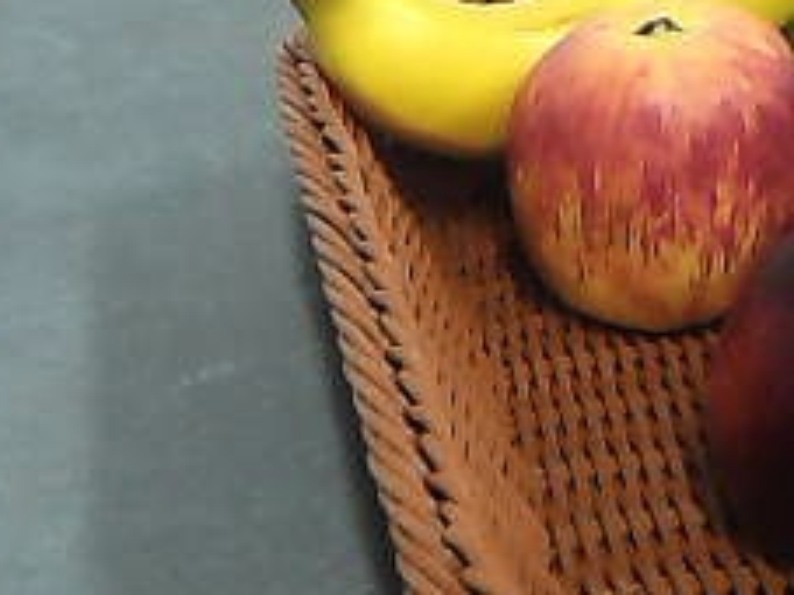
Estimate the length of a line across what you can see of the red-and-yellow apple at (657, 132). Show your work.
Physical size ≈ 7.5 cm
Edge pixels: (657, 1), (657, 330)
Size in pixels = 330 − 1 = 329 px
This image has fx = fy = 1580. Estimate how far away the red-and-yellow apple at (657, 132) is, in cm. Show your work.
Distance from the camera = focal length × physical size ÷ size in pixels = 1580 × 7.5 ÷ 329 = 36.0 cm
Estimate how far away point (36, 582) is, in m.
0.34
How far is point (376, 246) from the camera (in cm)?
31.7
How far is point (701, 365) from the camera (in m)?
0.36
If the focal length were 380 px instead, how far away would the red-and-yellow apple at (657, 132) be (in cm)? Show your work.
Distance from the camera = focal length × physical size ÷ size in pixels = 380 × 7.5 ÷ 329 = 8.7 cm
